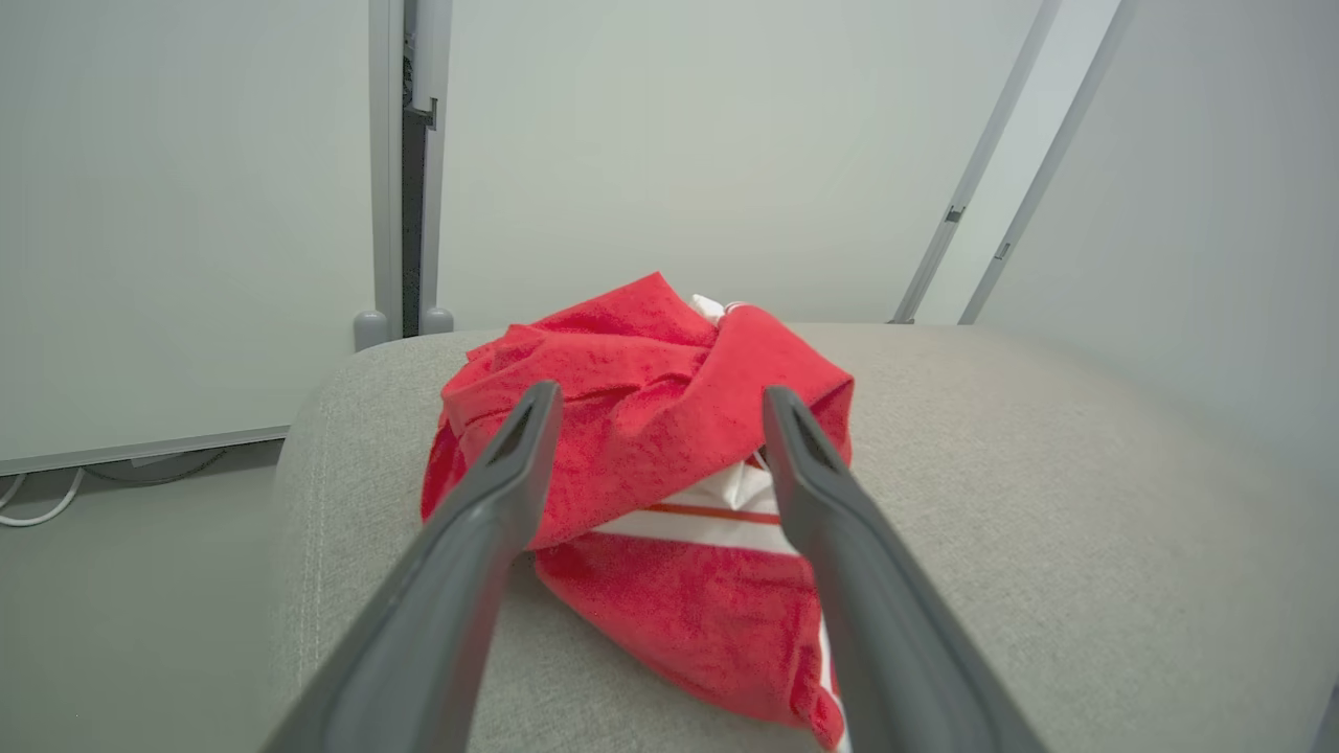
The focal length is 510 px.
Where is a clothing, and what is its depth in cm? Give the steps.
Position in the image: (628, 344)
Opposite edges: (600, 627), (793, 333)
Apparent span = √((793 − 600)² + (627 − 333)²) = 352 px
Actual span ≈ 12.6 cm
Distance = focal length × actual span ÷ apparent span = 510 × 12.6 ÷ 352 = 18.3 cm
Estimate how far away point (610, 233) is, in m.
0.750
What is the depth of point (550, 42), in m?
0.578
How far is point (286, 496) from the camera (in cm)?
29.4
